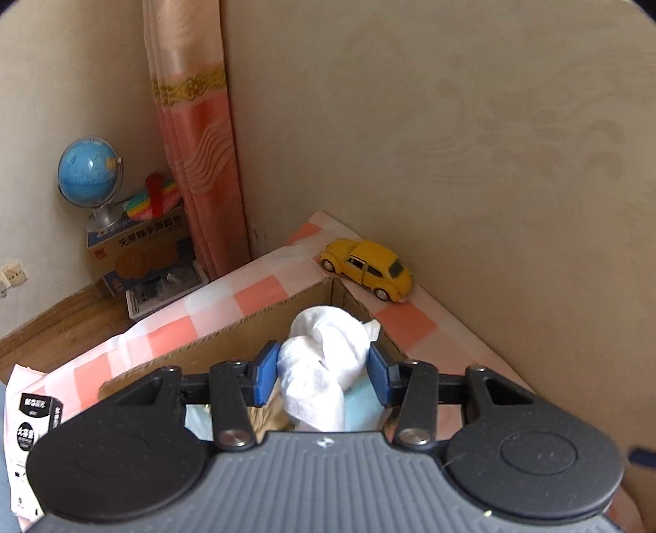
is the camera less than 10 centimeters away from the toy car located at (x=367, y=268)
Return a boolean.
Answer:
False
the depth at the white sock located at (x=324, y=361), in cm?
Answer:
13 centimeters
Tell me whether pixel (x=421, y=348) is closer to the camera than pixel (x=157, y=221). Return a boolean.
Answer:
True
